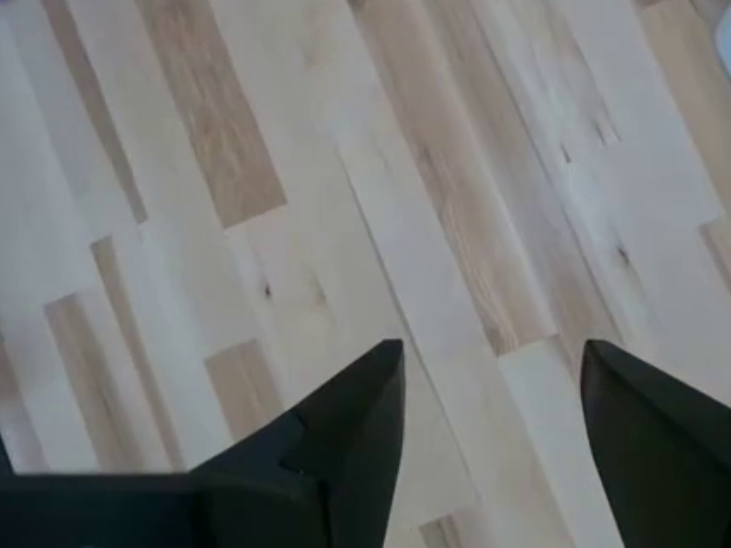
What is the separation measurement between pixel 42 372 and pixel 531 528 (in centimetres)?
33.5

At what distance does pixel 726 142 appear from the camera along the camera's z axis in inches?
13.29

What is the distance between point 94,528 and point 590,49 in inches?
15.55

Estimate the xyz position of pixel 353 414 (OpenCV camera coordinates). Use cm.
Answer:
(-0.1, 1.8, 7.4)

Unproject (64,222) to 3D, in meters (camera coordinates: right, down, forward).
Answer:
(-0.199, -0.035, 0.401)

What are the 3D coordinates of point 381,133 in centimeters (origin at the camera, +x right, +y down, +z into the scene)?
(1.2, -9.3, 37.2)

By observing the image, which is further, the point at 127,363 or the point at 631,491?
the point at 127,363

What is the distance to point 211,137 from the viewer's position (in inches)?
15.33

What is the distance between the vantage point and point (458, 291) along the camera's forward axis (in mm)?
359

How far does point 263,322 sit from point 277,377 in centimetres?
3.7

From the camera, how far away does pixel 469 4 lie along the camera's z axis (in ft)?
1.209

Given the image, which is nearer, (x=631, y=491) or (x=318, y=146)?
(x=631, y=491)

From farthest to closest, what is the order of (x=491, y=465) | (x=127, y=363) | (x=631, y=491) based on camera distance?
(x=127, y=363), (x=491, y=465), (x=631, y=491)

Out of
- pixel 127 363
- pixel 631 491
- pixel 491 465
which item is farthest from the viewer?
pixel 127 363

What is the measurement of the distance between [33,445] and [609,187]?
1.356 ft

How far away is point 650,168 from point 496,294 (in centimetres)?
13.2

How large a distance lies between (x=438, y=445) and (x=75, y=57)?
0.359 meters

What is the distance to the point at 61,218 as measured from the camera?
1.316 feet

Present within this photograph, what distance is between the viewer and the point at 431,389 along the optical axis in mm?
358

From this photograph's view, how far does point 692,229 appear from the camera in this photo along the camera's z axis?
13.30 inches

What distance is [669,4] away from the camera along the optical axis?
34.8 cm

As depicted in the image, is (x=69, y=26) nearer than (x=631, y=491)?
No

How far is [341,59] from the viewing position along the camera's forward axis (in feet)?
1.245
